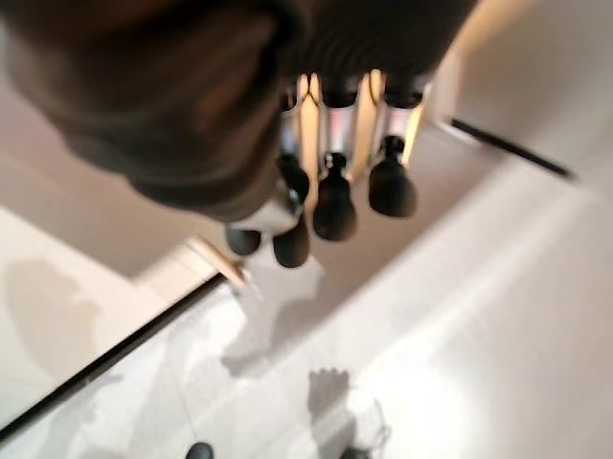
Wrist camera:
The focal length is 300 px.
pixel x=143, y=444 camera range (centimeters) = 74
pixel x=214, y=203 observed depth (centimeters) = 8
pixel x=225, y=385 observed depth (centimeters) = 74
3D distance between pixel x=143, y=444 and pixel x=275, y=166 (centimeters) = 90
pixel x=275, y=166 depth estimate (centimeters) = 8
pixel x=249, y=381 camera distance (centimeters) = 73
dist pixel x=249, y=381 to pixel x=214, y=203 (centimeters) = 74
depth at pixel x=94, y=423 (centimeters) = 79
